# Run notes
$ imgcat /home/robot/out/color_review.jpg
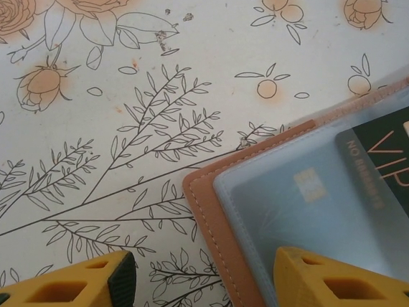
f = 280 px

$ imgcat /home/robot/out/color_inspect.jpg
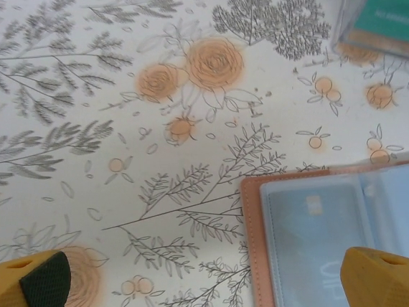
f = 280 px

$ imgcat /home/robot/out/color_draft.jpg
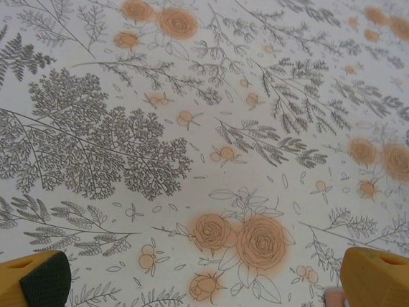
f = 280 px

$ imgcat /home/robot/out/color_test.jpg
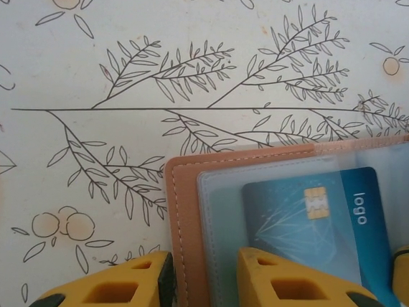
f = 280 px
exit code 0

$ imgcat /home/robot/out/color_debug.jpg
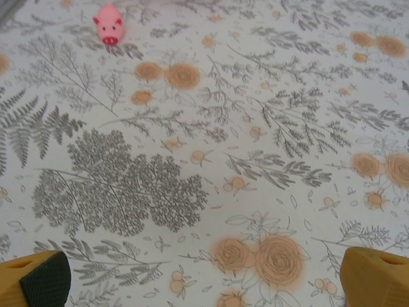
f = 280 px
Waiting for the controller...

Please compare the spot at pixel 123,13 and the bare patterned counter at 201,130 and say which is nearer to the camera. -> the bare patterned counter at 201,130
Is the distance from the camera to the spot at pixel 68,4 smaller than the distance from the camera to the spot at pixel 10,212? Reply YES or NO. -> NO
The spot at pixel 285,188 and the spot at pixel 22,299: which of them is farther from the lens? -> the spot at pixel 285,188
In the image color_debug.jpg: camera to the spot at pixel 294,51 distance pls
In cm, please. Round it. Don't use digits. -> thirty-seven centimetres
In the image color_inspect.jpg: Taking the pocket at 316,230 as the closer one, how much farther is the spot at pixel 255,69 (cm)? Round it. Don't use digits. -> three centimetres
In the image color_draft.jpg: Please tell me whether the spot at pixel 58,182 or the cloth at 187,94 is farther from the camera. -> the cloth at 187,94
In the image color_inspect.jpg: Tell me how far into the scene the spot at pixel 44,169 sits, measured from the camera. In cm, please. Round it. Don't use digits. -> eighteen centimetres
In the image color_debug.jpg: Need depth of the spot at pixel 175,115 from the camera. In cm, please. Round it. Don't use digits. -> thirty centimetres
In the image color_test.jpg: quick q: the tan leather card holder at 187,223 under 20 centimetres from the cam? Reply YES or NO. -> YES
